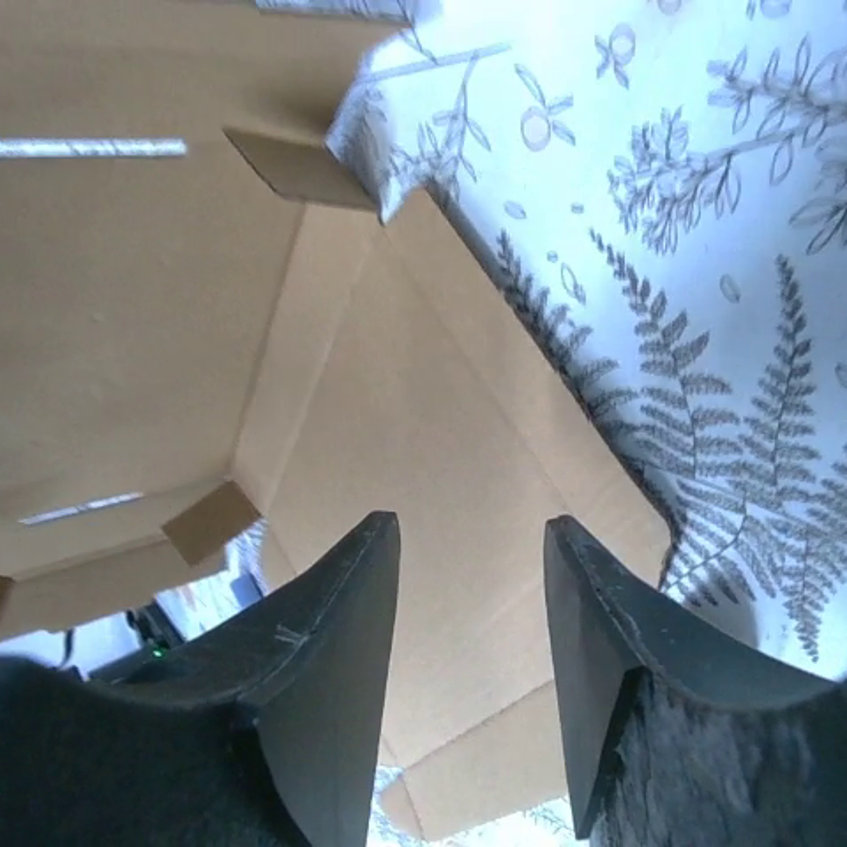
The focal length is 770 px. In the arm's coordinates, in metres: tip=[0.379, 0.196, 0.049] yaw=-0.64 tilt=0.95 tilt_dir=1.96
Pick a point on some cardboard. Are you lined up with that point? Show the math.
Cardboard: at (163, 334)
Spot straight below the gripper: (620, 458)
Gap right in the image: about -0.165 m
Gap up in the image: about -0.001 m
Image right, in the arm's axes = (cos(yaw), sin(yaw)) = (cos(-0.64), sin(-0.64)) = (0.802, -0.597)
Image up, in the arm's axes = (-sin(yaw), cos(yaw)) = (0.597, 0.802)
Move = gap right * image right + gap up * image up = -0.165 * (0.802, -0.597) + (-0.001) * (0.597, 0.802) = (-0.133, 0.098) m
Target = tip + move = (0.379, 0.196) + (-0.133, 0.098) = (0.246, 0.294) m
Distance to move = sqrt((-0.133)^2 + 0.098^2) = 0.165 m
Lined up (within 0.02 m)? 0.165 >= 0.02, so no
